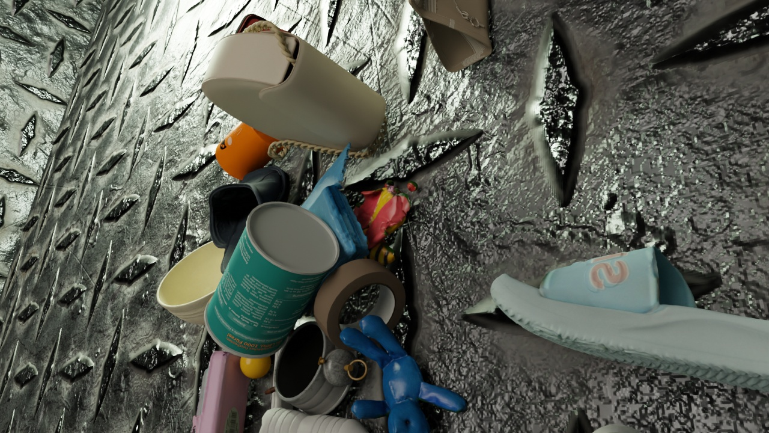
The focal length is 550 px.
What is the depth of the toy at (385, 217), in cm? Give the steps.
Endpoints: (393, 181), (369, 258)
Actual span: about 9.3 cm
Span in pixels = sqrt((393 - 369)^2 + (258 - 181)^2) = 81 px
Depth = focal length * actual span / span in pixels = 550 * 9.3 / 81 = 63.1 cm
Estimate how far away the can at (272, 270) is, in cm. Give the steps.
Endpoints: (310, 212), (222, 348)
Actual span: about 17.5 cm
Span in pixels = sqrt((310 - 222)^2 + (348 - 212)^2) = 162 px
Depth = focal length * actual span / span in pixels = 550 * 17.5 / 162 = 59.4 cm
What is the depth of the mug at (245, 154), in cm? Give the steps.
Endpoints: (229, 175), (268, 135)
Actual span: about 9.3 cm
Span in pixels = sqrt((268 - 229)^2 + (175 - 135)^2) = 56 px
Depth = focal length * actual span / span in pixels = 550 * 9.3 / 56 = 91.3 cm
